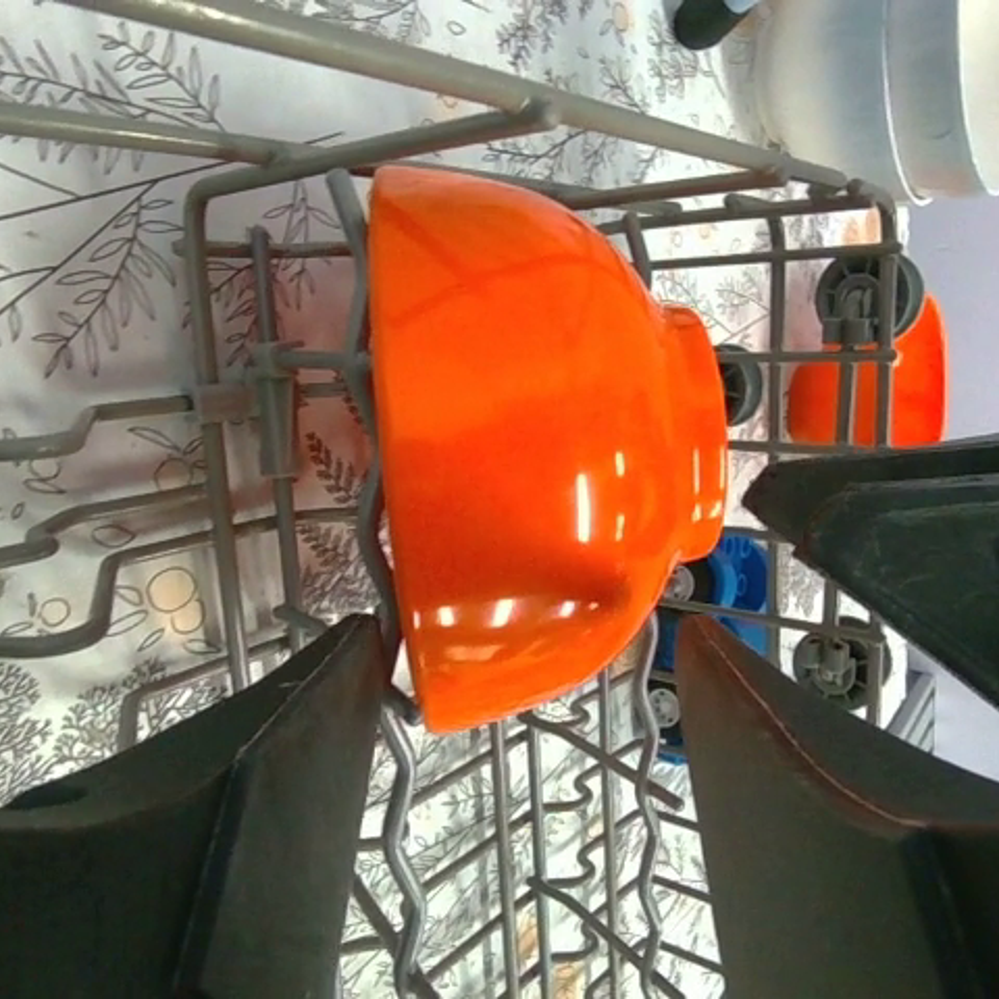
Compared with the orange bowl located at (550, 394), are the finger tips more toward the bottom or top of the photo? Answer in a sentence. The finger tips are nearer the bottom of the photo than the orange bowl located at (550, 394).
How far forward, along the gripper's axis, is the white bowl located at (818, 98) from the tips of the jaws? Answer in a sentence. The along-axis distance from the fingertips to the white bowl located at (818, 98) works out to 27.2 cm.
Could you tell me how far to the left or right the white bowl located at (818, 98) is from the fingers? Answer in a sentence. I need to move sideways to line up with the white bowl located at (818, 98), and the move is 11.1 cm right.
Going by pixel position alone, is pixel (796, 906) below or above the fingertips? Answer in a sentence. In the image, pixel (796, 906) is below the fingertips.
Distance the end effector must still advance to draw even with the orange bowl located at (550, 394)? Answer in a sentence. Moving straight along its axis, the tool tip reaches the level of the orange bowl located at (550, 394) after 2.1 cm.
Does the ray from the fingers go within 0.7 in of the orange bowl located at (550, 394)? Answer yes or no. no
